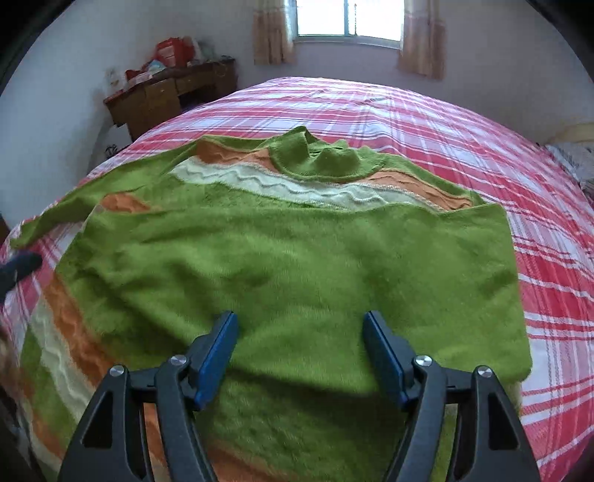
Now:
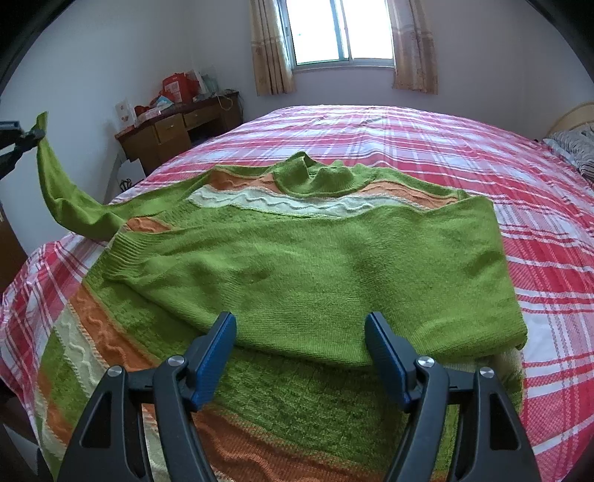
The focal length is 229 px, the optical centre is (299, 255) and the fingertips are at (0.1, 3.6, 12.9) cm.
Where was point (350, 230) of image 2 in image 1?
[360, 229]
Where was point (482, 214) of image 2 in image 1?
[499, 226]
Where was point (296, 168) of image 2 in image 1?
[296, 145]
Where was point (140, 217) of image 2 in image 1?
[118, 194]
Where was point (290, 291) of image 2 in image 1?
[292, 306]
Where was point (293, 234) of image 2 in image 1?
[293, 228]
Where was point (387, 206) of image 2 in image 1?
[402, 205]
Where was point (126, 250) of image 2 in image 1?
[99, 236]
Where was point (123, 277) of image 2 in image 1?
[96, 270]
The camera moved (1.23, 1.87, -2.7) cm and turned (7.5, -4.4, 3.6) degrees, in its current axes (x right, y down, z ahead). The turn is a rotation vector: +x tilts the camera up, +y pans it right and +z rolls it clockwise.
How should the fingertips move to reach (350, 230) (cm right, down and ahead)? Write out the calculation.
Same point in image 1: (360, 229)
Lens distortion: small
Without the rotation = (360, 229) rotated by (-7.5, 4.4, -3.6) degrees = (378, 254)
Disparity in x = 378 - 350 = 28 px
Pixels from centre = 378 - 299 = 79 px
Depth = (focal length * move right - pixels from centre * move ahead) / disparity = (229 * 1.23 - 79 * (-2.7)) / 28 = (281.67 - (-213.3)) / 28 = 494.97 / 28 = 17.7 cm
Right of the camera = (x - centre x) * depth / focal length = (350 - 299) * 17.7 / 229 = 3.9 cm
Down from the camera = (y - centre y) * depth / focal length = (230 - 255) * 17.7 / 229 = -1.9 cm
Offset = (right, down, depth) - fingertips = (3.9, -1.9, 17.7) - (0.1, 3.6, 12.9) = (3.8, -5.5, 4.8) cm
Between the fingers? no
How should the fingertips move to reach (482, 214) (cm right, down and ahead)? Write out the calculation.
Same point in image 1: (499, 226)
Lens distortion: too large to triangulate
Depth ≈ 15.8 cm
Right of the camera ≈ 16.9 cm
Down from the camera ≈ -3.7 cm
Offset = (right, down, depth) - fingertips = (16.9, -3.7, 15.8) - (0.1, 3.6, 12.9) = (16.8, -7.3, 2.9) cm
Between the fingers? no
